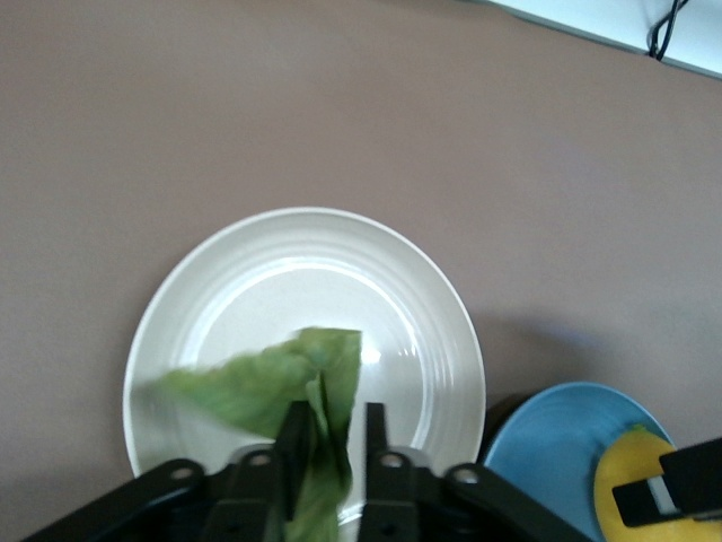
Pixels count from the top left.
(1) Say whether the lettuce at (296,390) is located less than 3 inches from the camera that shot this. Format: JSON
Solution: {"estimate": false}
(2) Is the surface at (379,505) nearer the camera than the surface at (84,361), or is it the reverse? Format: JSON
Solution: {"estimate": "surface at (379,505)"}
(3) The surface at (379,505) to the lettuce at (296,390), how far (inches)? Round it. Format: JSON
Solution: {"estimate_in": 3}
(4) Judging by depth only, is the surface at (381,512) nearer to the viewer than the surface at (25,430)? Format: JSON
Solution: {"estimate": true}
